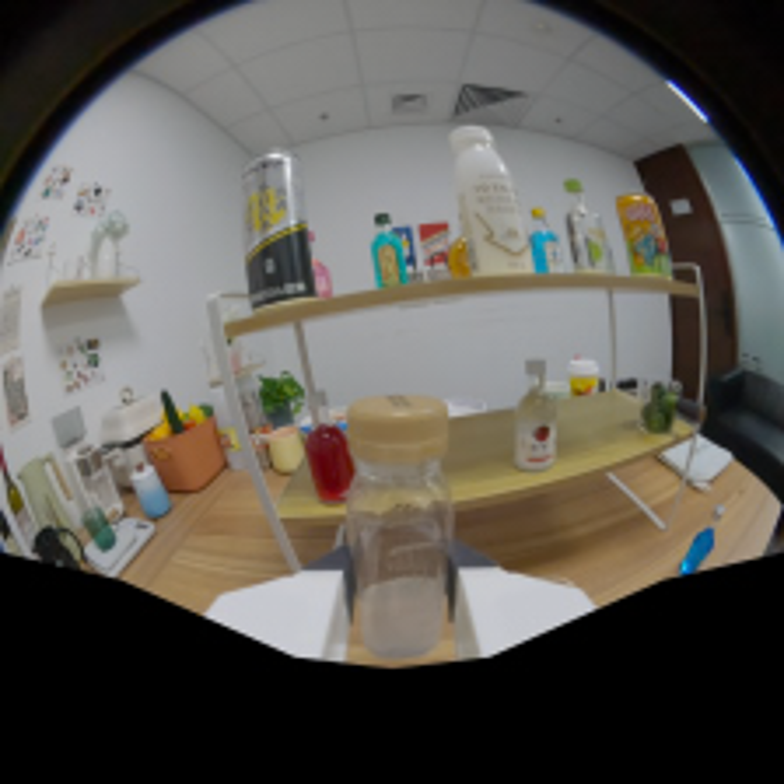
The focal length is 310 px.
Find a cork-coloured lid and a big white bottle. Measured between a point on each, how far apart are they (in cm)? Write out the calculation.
Cork-coloured lid: pixel (393, 428), depth ~ 8.8 cm
Big white bottle: pixel (491, 222), depth ~ 19.7 cm
Gap across the image ~ 15.9 cm
Depth gap = 19.7 - 8.8 = 10.9 cm
Total distance = sqrt(gap across the image**2 + depth gap**2) = sqrt(15.9**2 + 10.9**2) = 19.3 cm
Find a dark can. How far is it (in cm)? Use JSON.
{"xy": [278, 264], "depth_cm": 20.0}
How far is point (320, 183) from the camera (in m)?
1.758
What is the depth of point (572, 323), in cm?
197.9
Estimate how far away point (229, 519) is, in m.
0.495
